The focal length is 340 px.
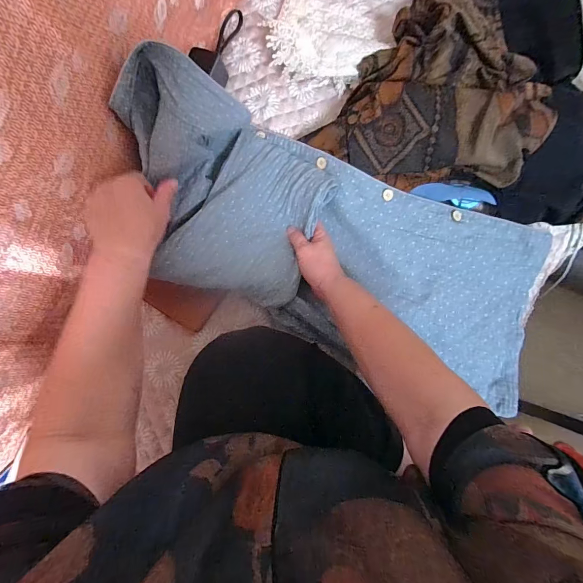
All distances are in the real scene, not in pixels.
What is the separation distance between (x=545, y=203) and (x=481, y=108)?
0.681 ft

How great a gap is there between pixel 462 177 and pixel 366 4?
362 mm

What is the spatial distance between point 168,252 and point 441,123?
0.423 meters

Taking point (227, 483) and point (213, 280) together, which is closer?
point (227, 483)

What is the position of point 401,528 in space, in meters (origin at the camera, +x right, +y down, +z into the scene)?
(0.076, 0.165, 0.236)

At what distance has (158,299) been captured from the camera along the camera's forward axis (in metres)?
0.544

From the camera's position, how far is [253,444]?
328 mm

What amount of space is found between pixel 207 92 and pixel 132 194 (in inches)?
6.94

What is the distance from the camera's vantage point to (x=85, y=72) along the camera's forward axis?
39.1 cm

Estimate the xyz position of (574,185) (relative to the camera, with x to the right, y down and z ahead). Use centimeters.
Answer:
(45.4, -16.9, 54.5)

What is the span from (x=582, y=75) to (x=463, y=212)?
35.3cm

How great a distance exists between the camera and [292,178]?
527mm

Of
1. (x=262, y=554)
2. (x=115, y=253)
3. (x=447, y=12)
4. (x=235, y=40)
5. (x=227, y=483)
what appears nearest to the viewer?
(x=262, y=554)

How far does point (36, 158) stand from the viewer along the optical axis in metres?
0.375

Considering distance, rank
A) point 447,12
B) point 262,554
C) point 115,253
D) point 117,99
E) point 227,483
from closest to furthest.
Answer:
point 262,554 → point 227,483 → point 115,253 → point 117,99 → point 447,12

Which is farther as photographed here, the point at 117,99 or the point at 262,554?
the point at 117,99

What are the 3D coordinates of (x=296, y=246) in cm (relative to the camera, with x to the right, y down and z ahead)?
(0.8, -6.6, 50.6)

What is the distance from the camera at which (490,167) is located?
1.706ft

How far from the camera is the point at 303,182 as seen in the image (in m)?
0.514

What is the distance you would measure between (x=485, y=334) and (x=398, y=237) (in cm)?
21.9

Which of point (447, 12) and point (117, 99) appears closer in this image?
point (117, 99)

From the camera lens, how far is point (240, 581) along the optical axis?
0.223m

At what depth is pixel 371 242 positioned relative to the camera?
21.43 inches
